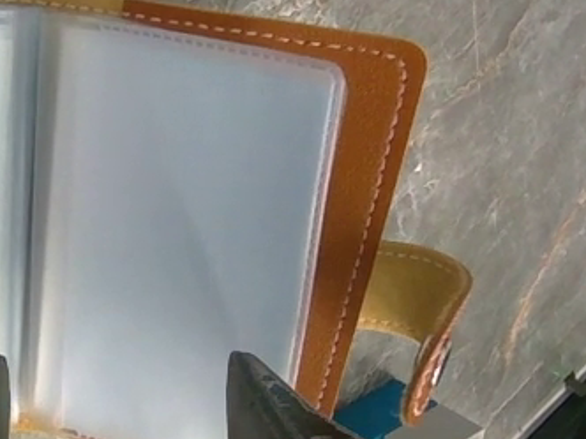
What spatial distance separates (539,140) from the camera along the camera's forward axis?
1.057 feet

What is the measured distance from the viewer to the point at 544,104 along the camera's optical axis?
0.315 m

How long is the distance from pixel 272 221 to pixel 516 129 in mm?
194

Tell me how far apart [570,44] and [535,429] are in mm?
216

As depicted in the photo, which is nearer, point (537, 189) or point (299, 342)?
point (299, 342)

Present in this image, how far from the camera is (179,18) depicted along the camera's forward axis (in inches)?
5.61

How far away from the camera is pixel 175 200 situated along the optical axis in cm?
13.4

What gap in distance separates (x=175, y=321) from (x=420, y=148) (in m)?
0.144

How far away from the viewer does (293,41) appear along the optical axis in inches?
5.73

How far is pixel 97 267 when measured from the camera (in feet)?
0.465

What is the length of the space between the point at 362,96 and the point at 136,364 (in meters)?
0.066

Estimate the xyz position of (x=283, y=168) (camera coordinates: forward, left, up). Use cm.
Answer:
(13.1, 0.2, 0.8)

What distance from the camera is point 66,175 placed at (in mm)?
138

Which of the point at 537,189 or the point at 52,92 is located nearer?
the point at 52,92

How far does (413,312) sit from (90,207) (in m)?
0.064

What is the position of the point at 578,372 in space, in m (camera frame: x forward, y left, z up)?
(0.448, -0.150, -0.084)

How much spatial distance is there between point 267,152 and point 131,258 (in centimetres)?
3.2

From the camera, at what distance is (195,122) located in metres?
0.131

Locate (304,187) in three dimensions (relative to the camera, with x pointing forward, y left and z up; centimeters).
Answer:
(13.2, -0.1, 0.5)

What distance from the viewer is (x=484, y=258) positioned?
32.4 cm
